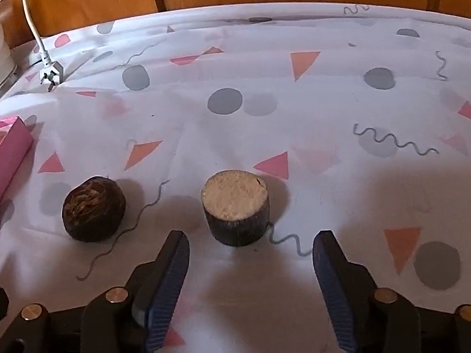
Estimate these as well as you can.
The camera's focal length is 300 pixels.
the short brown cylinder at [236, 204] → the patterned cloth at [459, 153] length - 16.9 cm
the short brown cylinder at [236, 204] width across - 3.3 cm
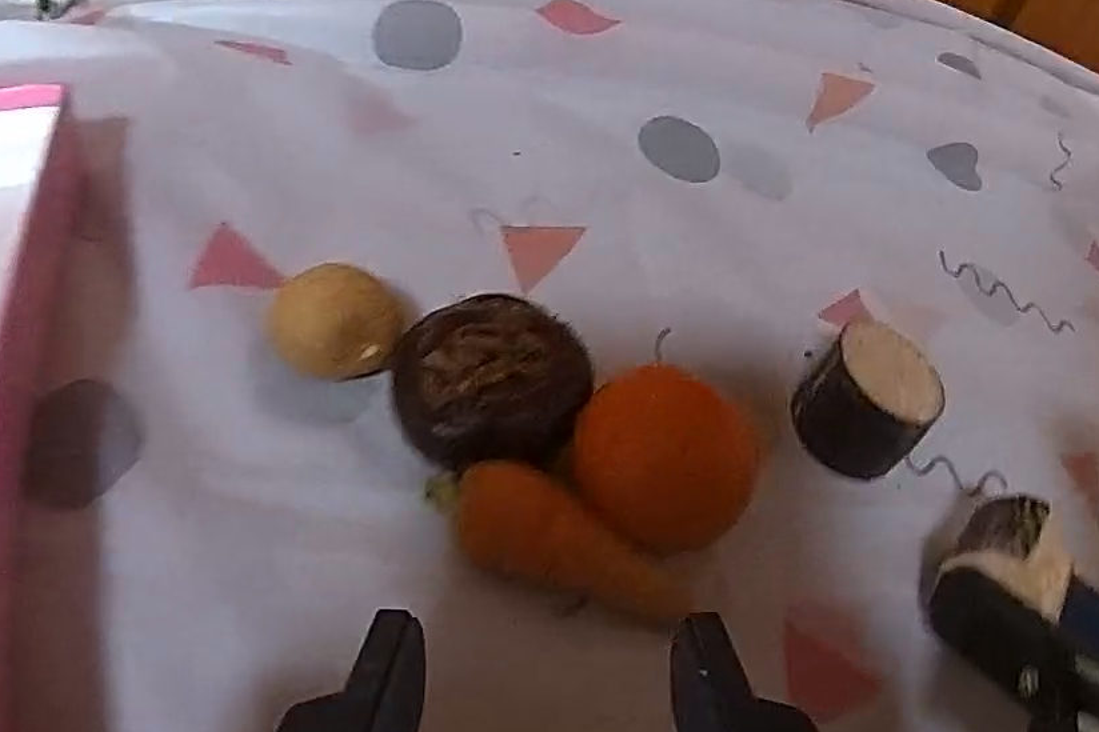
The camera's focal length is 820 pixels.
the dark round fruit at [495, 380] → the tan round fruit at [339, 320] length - 3.5 cm
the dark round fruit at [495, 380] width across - 4.1 cm
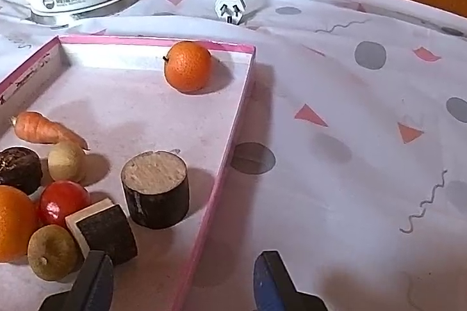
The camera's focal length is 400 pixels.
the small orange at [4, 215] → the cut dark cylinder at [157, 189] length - 7.8 cm
